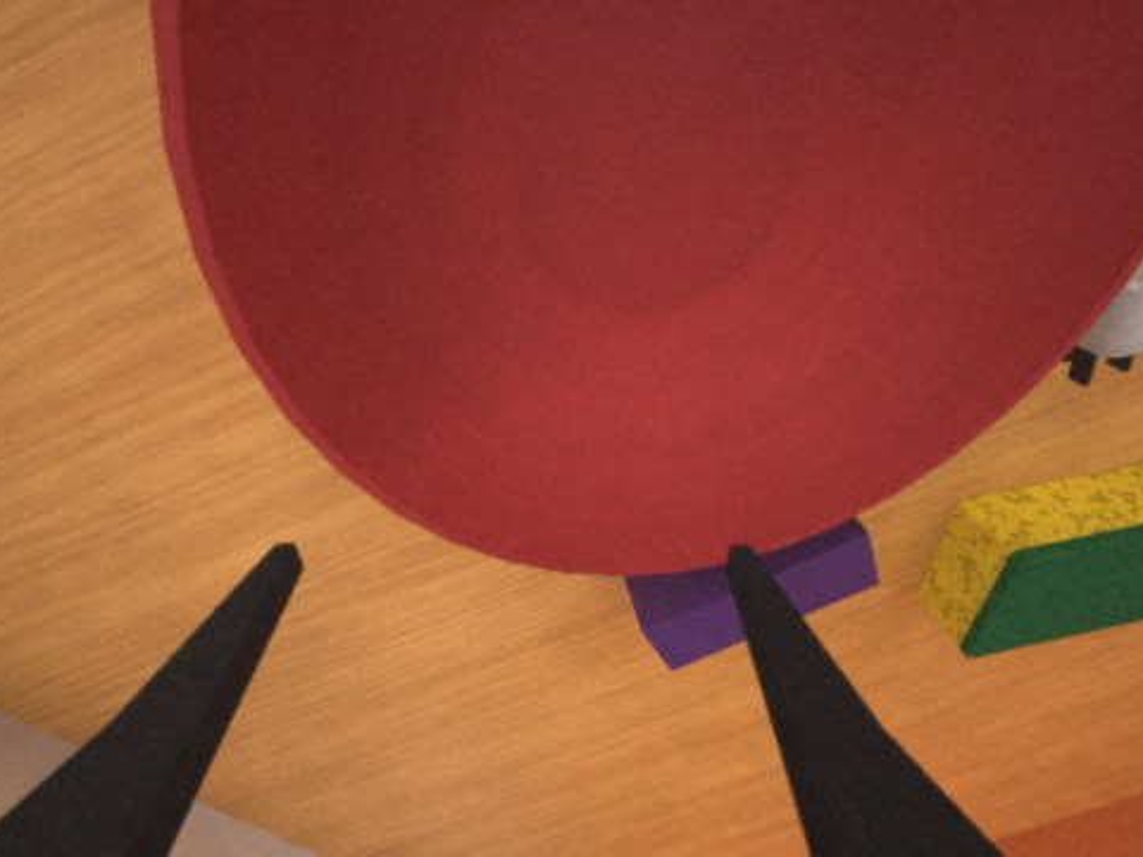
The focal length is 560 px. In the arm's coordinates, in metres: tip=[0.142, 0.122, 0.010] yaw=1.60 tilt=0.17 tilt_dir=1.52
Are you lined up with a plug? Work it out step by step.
Plug: pixel (1141, 310)
Going straight down, the gripper lands at: (495, 416)
Gap right in the picture ~ 0.175 m
Gap up in the picture ~ 0.023 m
Picture right, in the arm's axes = (cos(yaw), sin(yaw)) = (cos(1.60), sin(1.60)) = (-0.029, 1.000)
Picture up, in the arm's axes = (-sin(yaw), cos(yaw)) = (-1.000, -0.029)
Move = gap right * picture right + gap up * picture up = 0.175 * (-0.029, 1.000) + 0.023 * (-1.000, -0.029) = (-0.028, 0.174) m
Goal = tip + move = (0.142, 0.122) + (-0.028, 0.174) = (0.114, 0.296) m
Distance to move = sqrt((-0.028)**2 + 0.174**2) = 0.176 m
Lined up (within 0.02 m)? 0.176 >= 0.02, so no
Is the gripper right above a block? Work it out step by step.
Block: pixel (706, 603)
Going straight down, the gripper lands at: (495, 416)
Gap right in the picture ~ 0.069 m
Gap up in the picture ~ -0.082 m
Picture right, in the arm's axes = (cos(yaw), sin(yaw)) = (cos(1.60), sin(1.60)) = (-0.029, 1.000)
Picture up, in the arm's axes = (-sin(yaw), cos(yaw)) = (-1.000, -0.029)
Move = gap right * picture right + gap up * picture up = 0.069 * (-0.029, 1.000) + (-0.082) * (-1.000, -0.029) = (0.080, 0.071) m
Goal = tip + move = (0.142, 0.122) + (0.080, 0.071) = (0.222, 0.193) m
Distance to move = sqrt(0.080**2 + 0.071**2) = 0.107 m
Lined up (within 0.02 m)? 0.107 >= 0.02, so no
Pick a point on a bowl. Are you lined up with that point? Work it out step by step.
Bowl: pixel (672, 239)
Going straight down, the gripper lands at: (495, 416)
Gap right in the picture ~ 0.051 m
Gap up in the picture ~ 0.040 m
Picture right, in the arm's axes = (cos(yaw), sin(yaw)) = (cos(1.60), sin(1.60)) = (-0.029, 1.000)
Picture up, in the arm's axes = (-sin(yaw), cos(yaw)) = (-1.000, -0.029)
Move = gap right * picture right + gap up * picture up = 0.051 * (-0.029, 1.000) + 0.040 * (-1.000, -0.029) = (-0.041, 0.050) m
Goal = tip + move = (0.142, 0.122) + (-0.041, 0.050) = (0.101, 0.172) m
Distance to move = sqrt((-0.041)**2 + 0.050**2) = 0.065 m
Lined up (within 0.02 m)? 0.065 >= 0.02, so no
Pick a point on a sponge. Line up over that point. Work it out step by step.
Sponge: pixel (1082, 553)
Going straight down, the gripper lands at: (495, 416)
Gap right in the picture ~ 0.221 m
Gap up in the picture ~ -0.080 m
Picture right, in the arm's axes = (cos(yaw), sin(yaw)) = (cos(1.60), sin(1.60)) = (-0.029, 1.000)
Picture up, in the arm's axes = (-sin(yaw), cos(yaw)) = (-1.000, -0.029)
Move = gap right * picture right + gap up * picture up = 0.221 * (-0.029, 1.000) + (-0.080) * (-1.000, -0.029) = (0.074, 0.223) m
Goal = tip + move = (0.142, 0.122) + (0.074, 0.223) = (0.216, 0.345) m
Distance to move = sqrt(0.074**2 + 0.223**2) = 0.235 m
Lined up before the move (within 0.02 m)? 0.235 >= 0.02, so no
